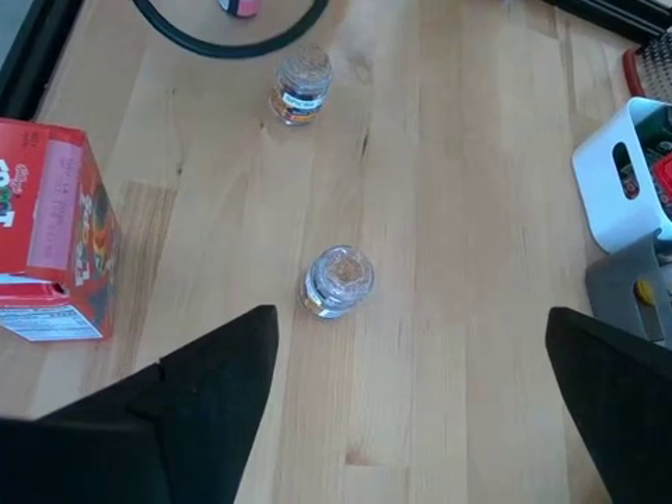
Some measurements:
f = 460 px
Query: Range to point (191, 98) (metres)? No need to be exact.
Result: 0.36 m
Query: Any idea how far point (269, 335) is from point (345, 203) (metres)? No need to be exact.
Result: 0.28 m
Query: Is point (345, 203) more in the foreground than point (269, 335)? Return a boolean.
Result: false
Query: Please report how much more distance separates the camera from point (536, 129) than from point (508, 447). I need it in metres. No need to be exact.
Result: 0.13 m
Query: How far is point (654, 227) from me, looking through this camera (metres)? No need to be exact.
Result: 0.38 m
